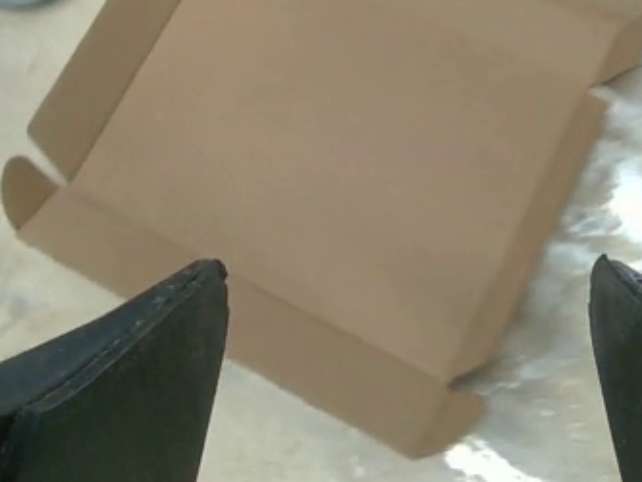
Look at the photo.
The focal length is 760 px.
### Not the pixel distance, the real one: how far is point (236, 60) from point (56, 126)?
a: 0.25 metres b: 0.08 metres c: 0.14 metres
b: 0.08 metres

### Need the farther of point (538, 288) and point (56, 126) from the camera.
a: point (538, 288) b: point (56, 126)
b: point (56, 126)

### Distance, point (563, 0) to point (465, 349)?
a: 0.57 metres b: 0.08 metres c: 0.29 metres d: 0.15 metres
d: 0.15 metres

